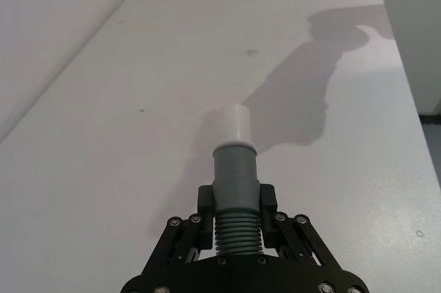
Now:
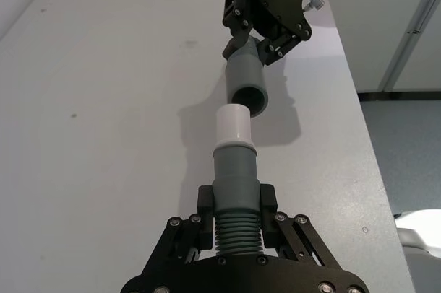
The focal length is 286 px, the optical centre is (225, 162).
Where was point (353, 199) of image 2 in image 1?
[404, 210]
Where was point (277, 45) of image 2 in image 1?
moved
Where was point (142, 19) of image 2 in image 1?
[205, 29]
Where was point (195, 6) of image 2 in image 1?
[255, 19]
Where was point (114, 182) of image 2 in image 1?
[172, 172]
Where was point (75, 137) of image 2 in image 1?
[140, 130]
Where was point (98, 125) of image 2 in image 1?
[161, 121]
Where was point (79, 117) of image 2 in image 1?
[144, 113]
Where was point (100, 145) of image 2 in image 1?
[161, 138]
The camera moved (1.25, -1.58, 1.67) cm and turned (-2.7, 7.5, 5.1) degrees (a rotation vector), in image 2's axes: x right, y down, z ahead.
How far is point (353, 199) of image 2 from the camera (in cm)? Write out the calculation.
Same point in image 1: (404, 210)
Lens distortion: small
Without the rotation = (404, 210) rotated by (2.7, -7.5, -5.1) degrees = (357, 180)
Parallax in y = 180 - 199 = -19 px
Pixels from centre = 180 - 162 = 18 px
Depth = (focal length * move down - pixels from centre * move ahead) / parallax = (286 * (-1.58) - 18 * 1.67) / (-19) = (-451.88 - 30.06) / (-19) = -481.94 / (-19) = 25.4 cm
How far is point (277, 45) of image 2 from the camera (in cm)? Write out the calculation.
Same point in image 1: it moved, so can't triangulate
Depth: about 25.3 cm
